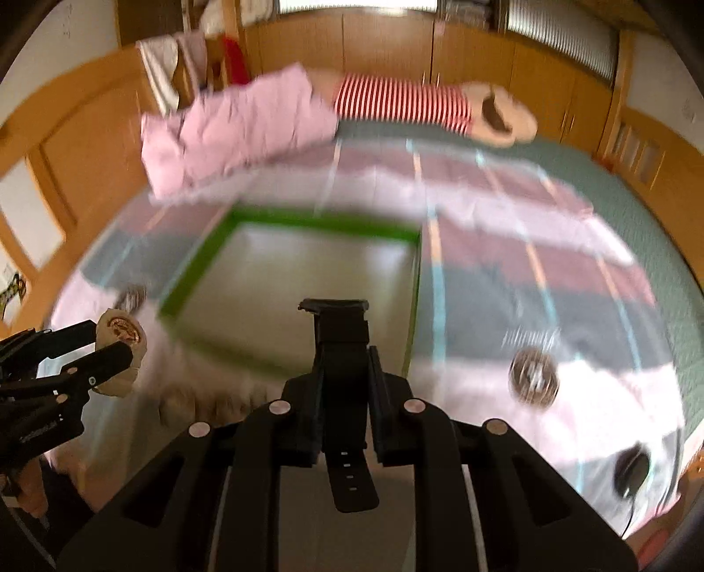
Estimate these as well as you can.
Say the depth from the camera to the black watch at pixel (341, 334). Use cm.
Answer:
12.7 centimeters
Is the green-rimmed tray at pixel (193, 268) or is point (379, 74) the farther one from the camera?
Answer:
Point (379, 74)
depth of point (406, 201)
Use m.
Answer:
0.488 meters
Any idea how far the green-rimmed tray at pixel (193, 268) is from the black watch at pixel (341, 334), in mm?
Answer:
270 millimeters
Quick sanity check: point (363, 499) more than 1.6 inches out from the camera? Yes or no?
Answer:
Yes
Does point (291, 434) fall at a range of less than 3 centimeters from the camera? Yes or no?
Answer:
No
